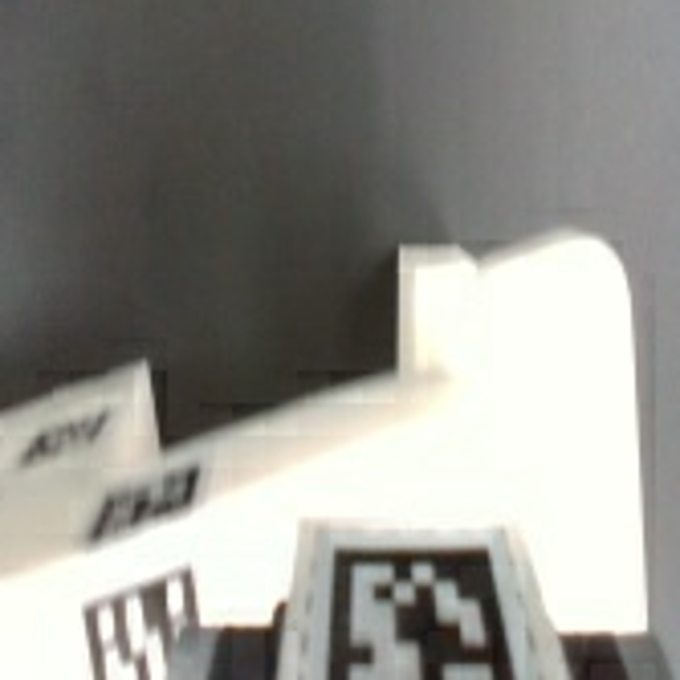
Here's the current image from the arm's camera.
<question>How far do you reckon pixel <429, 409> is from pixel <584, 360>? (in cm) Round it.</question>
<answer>4cm</answer>
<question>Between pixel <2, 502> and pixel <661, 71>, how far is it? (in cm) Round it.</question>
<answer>21cm</answer>
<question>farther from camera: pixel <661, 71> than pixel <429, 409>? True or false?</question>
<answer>true</answer>
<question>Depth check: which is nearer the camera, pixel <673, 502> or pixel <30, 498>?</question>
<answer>pixel <30, 498></answer>
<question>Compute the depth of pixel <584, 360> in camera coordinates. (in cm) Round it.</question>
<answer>14cm</answer>
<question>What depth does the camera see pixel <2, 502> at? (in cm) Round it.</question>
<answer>15cm</answer>
